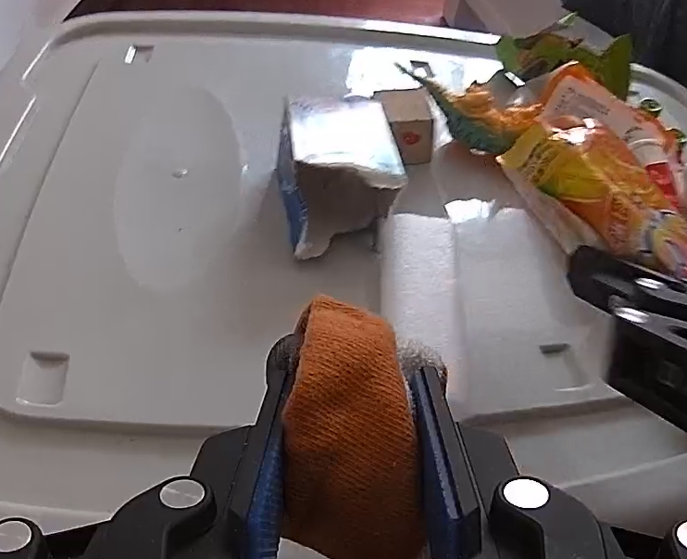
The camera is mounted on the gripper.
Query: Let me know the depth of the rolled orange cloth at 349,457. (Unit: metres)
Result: 0.098 metres.
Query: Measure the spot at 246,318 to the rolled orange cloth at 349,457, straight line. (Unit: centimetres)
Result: 15.2 centimetres.
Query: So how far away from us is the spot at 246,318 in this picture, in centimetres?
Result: 24.2 centimetres.
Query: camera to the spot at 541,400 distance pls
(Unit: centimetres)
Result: 23.1 centimetres.
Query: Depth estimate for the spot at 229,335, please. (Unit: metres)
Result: 0.235 metres.
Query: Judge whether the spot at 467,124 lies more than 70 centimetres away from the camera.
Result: No.
